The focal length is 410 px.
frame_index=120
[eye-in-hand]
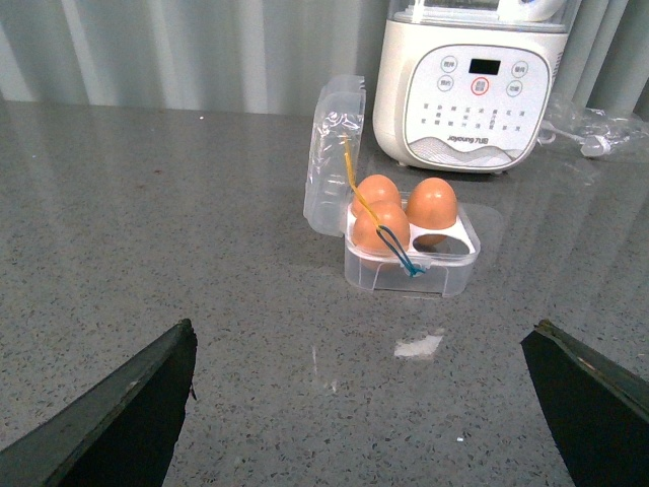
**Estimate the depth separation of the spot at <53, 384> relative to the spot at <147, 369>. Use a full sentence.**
From the viewpoint, the spot at <53, 384> is farther than the spot at <147, 369> by approximately 147 mm.

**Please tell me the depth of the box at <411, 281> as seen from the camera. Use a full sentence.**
The box at <411, 281> has a depth from the camera of 298 mm.

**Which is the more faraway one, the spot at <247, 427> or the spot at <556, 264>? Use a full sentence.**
Looking at the spot at <247, 427> and the spot at <556, 264>, the one further back is the spot at <556, 264>.

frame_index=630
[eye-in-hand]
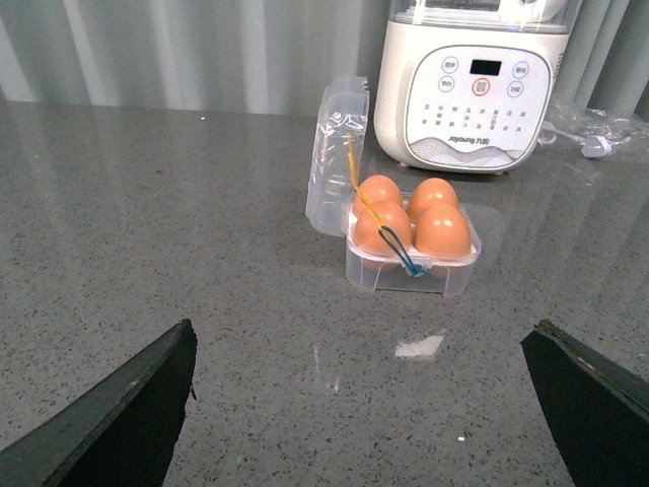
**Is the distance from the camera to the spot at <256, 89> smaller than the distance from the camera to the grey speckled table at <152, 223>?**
no

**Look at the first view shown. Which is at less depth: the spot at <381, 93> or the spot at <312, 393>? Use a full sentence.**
Looking at the spot at <381, 93> and the spot at <312, 393>, the camera sits closer to the spot at <312, 393>.

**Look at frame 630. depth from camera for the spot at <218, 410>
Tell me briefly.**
The depth of the spot at <218, 410> is 216 mm.

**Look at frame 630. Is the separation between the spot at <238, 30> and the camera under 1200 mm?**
yes

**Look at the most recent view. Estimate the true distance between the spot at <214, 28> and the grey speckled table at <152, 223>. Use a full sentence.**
The vector from the spot at <214, 28> to the grey speckled table at <152, 223> has a length of 448 mm.

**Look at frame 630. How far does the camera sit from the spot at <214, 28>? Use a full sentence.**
The image puts the spot at <214, 28> at a depth of 668 mm.

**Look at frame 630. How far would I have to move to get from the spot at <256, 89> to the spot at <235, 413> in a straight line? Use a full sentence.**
Measured in 3D, the distance from the spot at <256, 89> to the spot at <235, 413> is 630 mm.

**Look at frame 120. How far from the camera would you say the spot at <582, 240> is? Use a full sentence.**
Measured from the camera, the spot at <582, 240> is 391 mm away.

